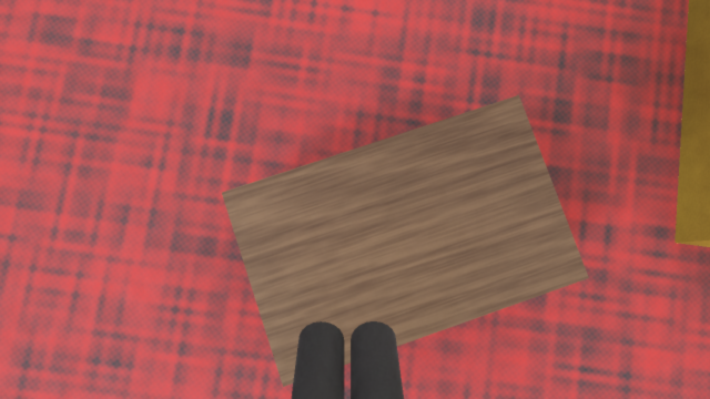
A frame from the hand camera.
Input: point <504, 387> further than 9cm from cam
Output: yes
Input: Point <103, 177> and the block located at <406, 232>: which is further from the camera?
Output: It's point <103, 177>.
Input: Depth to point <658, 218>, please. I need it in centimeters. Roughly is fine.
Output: That's 20cm.
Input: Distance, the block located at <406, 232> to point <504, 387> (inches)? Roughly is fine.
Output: Looks like 3in.
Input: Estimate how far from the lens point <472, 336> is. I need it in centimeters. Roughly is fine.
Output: 20cm or so.
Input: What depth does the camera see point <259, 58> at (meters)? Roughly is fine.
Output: Depth: 0.21m.
